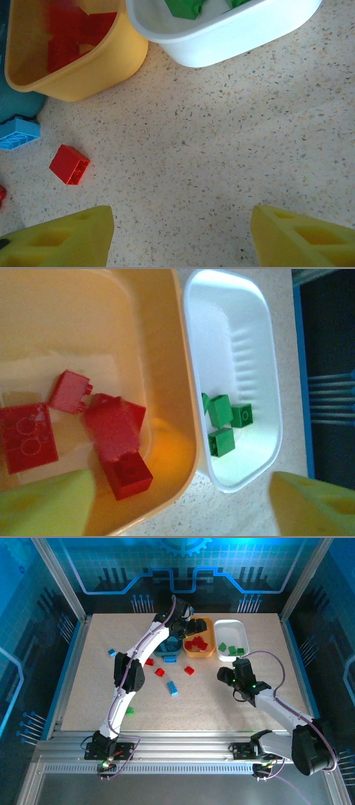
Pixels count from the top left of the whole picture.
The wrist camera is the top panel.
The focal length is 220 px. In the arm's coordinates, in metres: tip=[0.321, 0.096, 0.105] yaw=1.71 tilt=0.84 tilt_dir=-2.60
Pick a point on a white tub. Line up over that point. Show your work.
White tub: at (222, 34)
Spot straight below the gripper: (227, 209)
Gap right in the picture ≈ 0.016 m (measured parallel to the ground, though from here the point appears left of the landing spot)
Gap up in the picture ≈ 0.121 m
Picture right, in the arm's axes = (cos(yaw), sin(yaw)) = (cos(1.71), sin(1.71)) = (-0.139, 0.990)
Picture up, in the arm's axes = (-sin(yaw), cos(yaw)) = (-0.990, -0.139)
Move = gap right × picture right + gap up × picture up = 0.016 × (-0.139, 0.990) + 0.121 × (-0.990, -0.139) = (-0.122, -0.001) m
New position = tip + move = (0.321, 0.096) + (-0.122, -0.001) = (0.199, 0.095) m
Length of the move = √((-0.122)² + (-0.001)²) = 0.122 m
Lined up before the move (within 0.02 m)? 0.122 ≥ 0.02, so no
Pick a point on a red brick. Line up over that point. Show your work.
Red brick: at (69, 164)
Spot straight below the gripper: (227, 209)
Gap right in the picture ≈ -0.165 m
Gap up in the picture ≈ 0.044 m
Picture right, in the arm's axes = (cos(yaw), sin(yaw)) = (cos(1.71), sin(1.71)) = (-0.139, 0.990)
Picture up, in the arm's axes = (-sin(yaw), cos(yaw)) = (-0.990, -0.139)
Move = gap right × picture right + gap up × picture up = -0.165 × (-0.139, 0.990) + 0.044 × (-0.990, -0.139) = (-0.021, -0.169) m
New position = tip + move = (0.321, 0.096) + (-0.021, -0.169) = (0.300, -0.073) m
Length of the move = √((-0.021)² + (-0.169)²) = 0.170 m
Lined up before the move (within 0.02 m)? 0.170 ≥ 0.02, so no
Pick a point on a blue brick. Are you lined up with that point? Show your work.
Blue brick: at (19, 133)
Spot straight below the gripper: (227, 209)
Gap right in the picture ≈ -0.253 m
Gap up in the picture ≈ 0.089 m
Picture right, in the arm's axes = (cos(yaw), sin(yaw)) = (cos(1.71), sin(1.71)) = (-0.139, 0.990)
Picture up, in the arm's axes = (-sin(yaw), cos(yaw)) = (-0.990, -0.139)
Move = gap right × picture right + gap up × picture up = -0.253 × (-0.139, 0.990) + 0.089 × (-0.990, -0.139) = (-0.053, -0.263) m
New position = tip + move = (0.321, 0.096) + (-0.053, -0.263) = (0.268, -0.167) m
Length of the move = √((-0.053)² + (-0.263)²) = 0.268 m
Lined up (within 0.02 m)? 0.268 ≥ 0.02, so no
